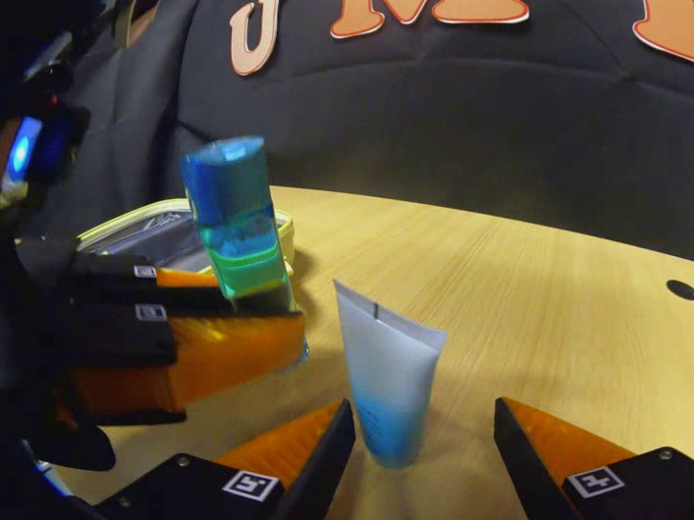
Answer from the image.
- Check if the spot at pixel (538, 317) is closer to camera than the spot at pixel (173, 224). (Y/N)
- Y
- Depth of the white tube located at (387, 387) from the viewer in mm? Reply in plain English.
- That's 122 mm.
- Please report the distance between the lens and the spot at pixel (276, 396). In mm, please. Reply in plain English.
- That's 223 mm.
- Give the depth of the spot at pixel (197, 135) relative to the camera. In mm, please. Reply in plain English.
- 866 mm or so.
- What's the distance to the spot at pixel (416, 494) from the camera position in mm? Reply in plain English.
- Roughly 134 mm.
